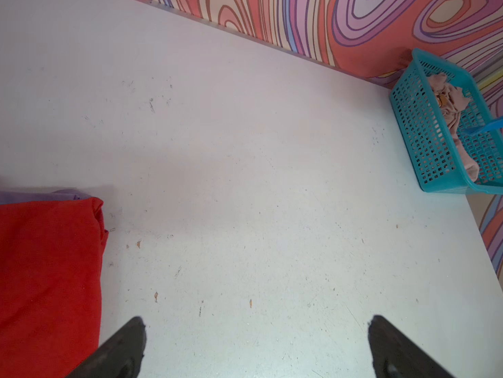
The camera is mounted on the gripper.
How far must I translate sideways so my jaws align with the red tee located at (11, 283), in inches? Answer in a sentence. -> The off-center distance of the red tee located at (11, 283) from the gripper centerline is 7.8 in left.
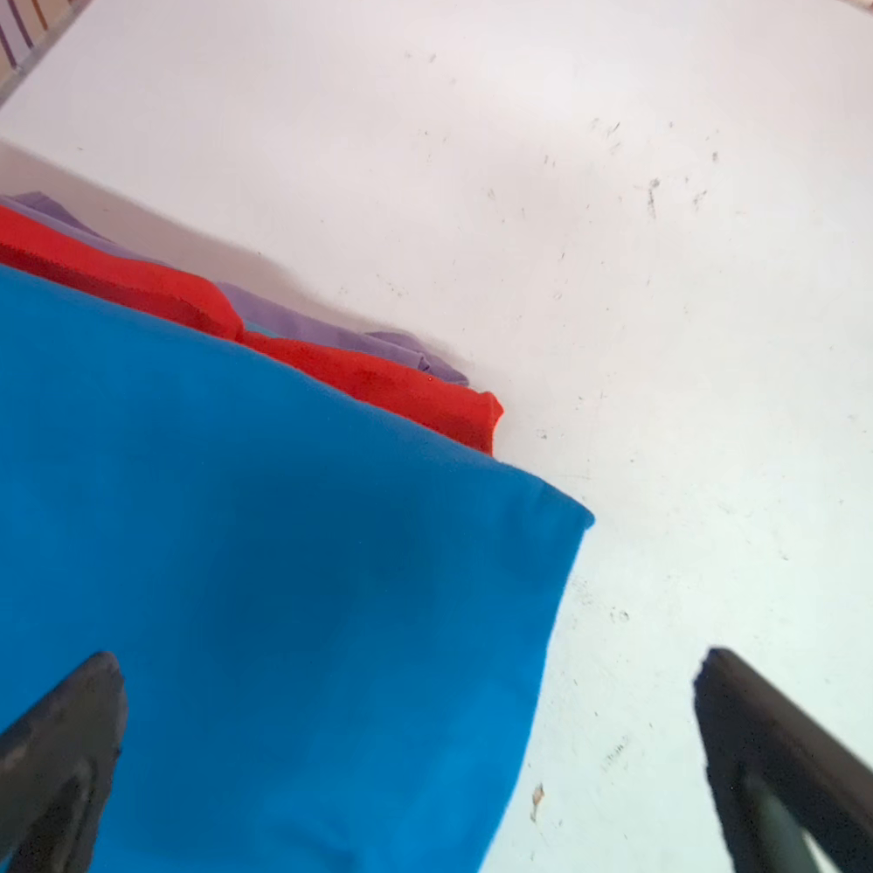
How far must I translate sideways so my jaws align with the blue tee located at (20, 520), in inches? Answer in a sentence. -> The off-center distance of the blue tee located at (20, 520) from the gripper centerline is 3.7 in left.
